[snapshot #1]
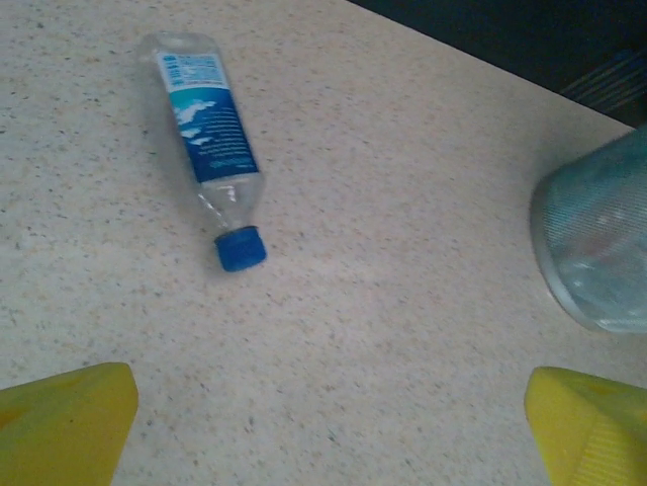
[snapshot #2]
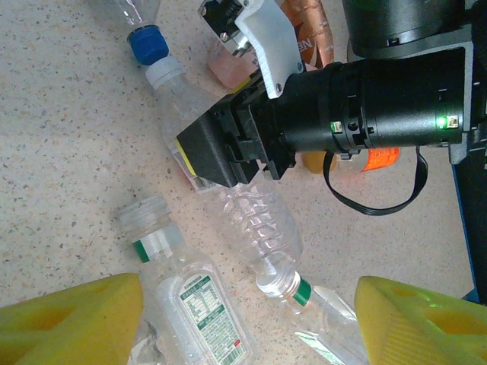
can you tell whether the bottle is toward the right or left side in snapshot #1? left
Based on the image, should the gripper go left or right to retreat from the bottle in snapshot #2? left
